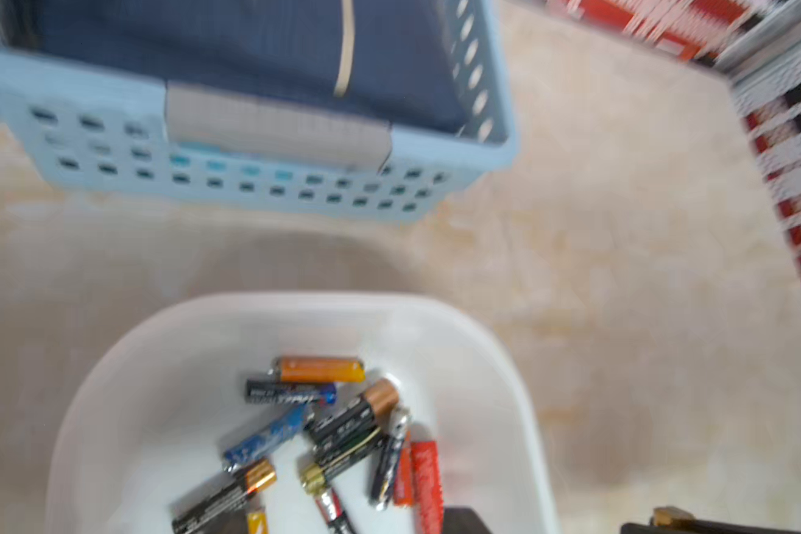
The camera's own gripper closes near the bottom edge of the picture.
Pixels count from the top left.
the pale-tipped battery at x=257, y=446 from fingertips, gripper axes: Left by 0.037 m; down by 0.047 m; forward by 0.071 m
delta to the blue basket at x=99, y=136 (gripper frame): Left by 0.093 m; up by 0.069 m; forward by 0.104 m
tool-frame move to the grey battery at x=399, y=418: Right by 0.028 m; down by 0.051 m; forward by 0.092 m
